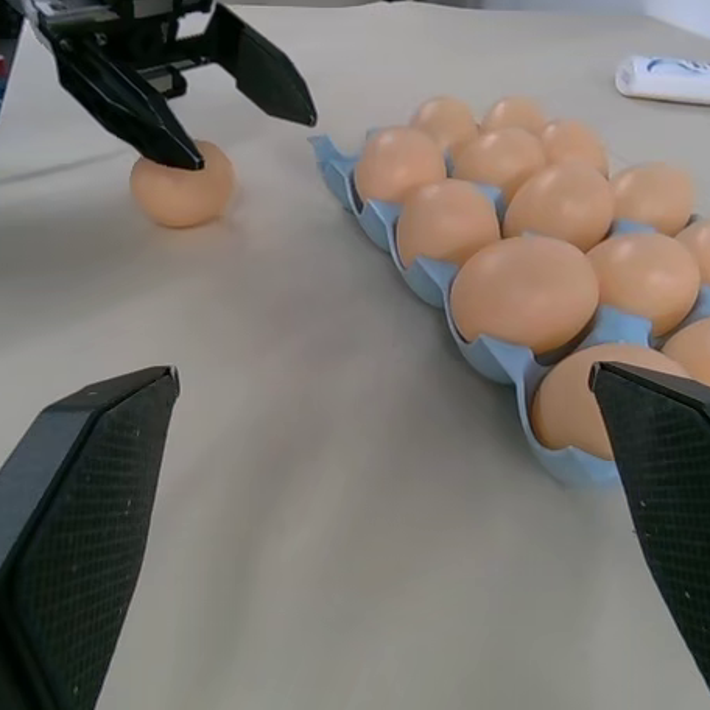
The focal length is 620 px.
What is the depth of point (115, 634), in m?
0.075
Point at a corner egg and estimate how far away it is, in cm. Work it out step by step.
Pixel: (447, 220)
Endpoints: (397, 224), (496, 221)
Size in pixels = sqrt((496 - 397)**2 + (224 - 221)**2) = 99 px
Physical size ~ 4.0 cm
Distance = focal length * physical size / size in pixels = 620 * 4.0 / 99 = 25.1 cm
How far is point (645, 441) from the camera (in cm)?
8.8
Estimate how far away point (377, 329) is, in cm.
26.3
